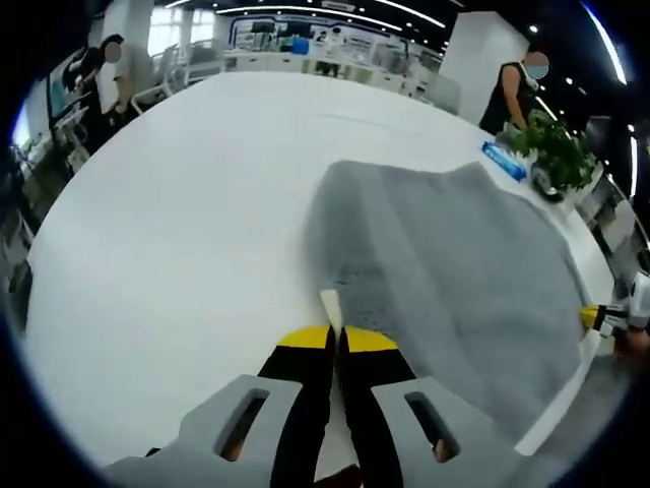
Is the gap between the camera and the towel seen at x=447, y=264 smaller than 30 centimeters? Yes.
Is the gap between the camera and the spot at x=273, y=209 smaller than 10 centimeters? No.
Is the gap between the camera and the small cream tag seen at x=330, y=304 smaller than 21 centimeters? Yes.
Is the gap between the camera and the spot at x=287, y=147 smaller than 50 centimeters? Yes.
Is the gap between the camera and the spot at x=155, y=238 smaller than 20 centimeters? Yes.
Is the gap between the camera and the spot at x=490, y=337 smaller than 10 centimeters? No.
